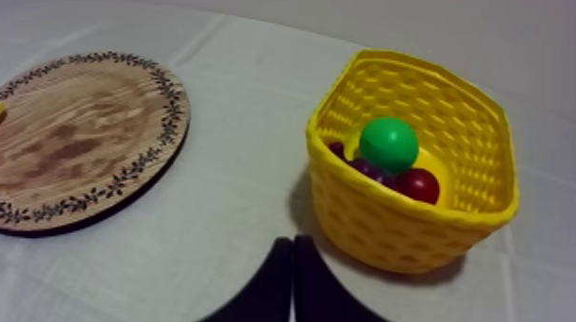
Input: Tell me how far into the scene the basket located at 406,232 sits, measured from the camera. Measure in cm. No need to be exact. Spell it out.
Output: Twenty-five centimetres
Input: Does the photo show a small red fruit?
Output: Yes
